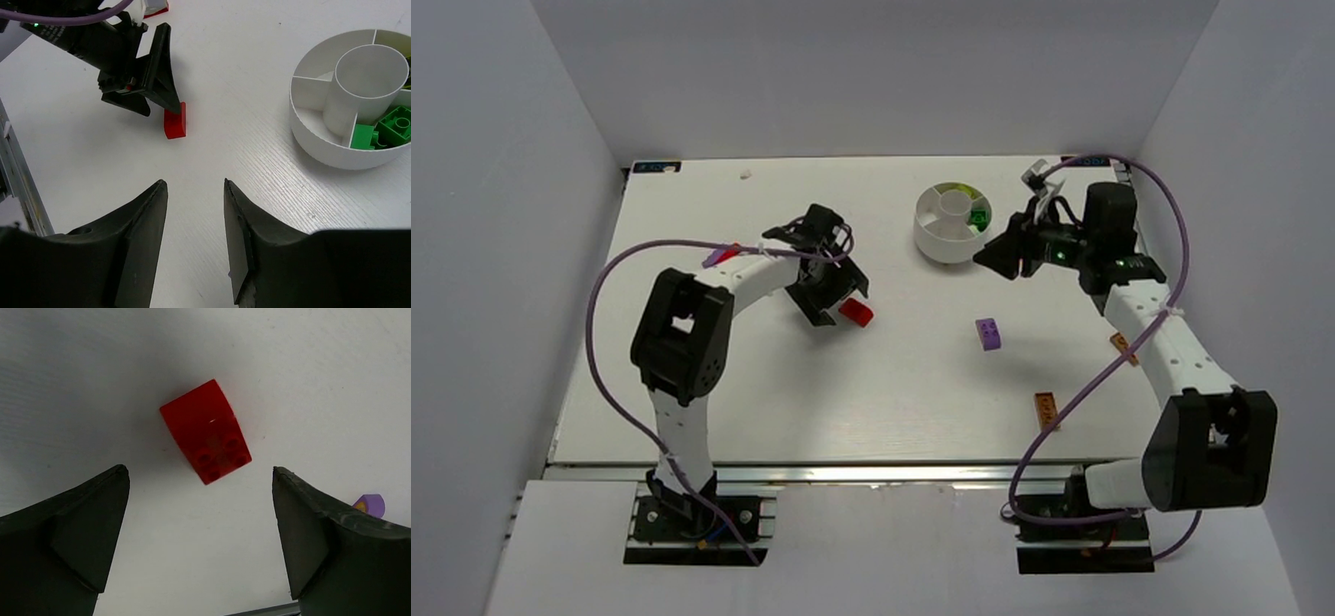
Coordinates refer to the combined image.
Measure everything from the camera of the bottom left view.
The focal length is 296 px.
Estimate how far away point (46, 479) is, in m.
0.15
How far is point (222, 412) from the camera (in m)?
0.14
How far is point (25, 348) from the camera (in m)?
0.11
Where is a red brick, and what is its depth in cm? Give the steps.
Location: (207, 431)
Endpoints: (180, 447), (235, 418)
Apparent size = sqrt((235 - 180)^2 + (447 - 418)^2) = 62 px
Physical size ≈ 3.1 cm
Distance from the camera = focal length * physical size / apparent size = 296 * 3.1 / 62 = 14.8 cm
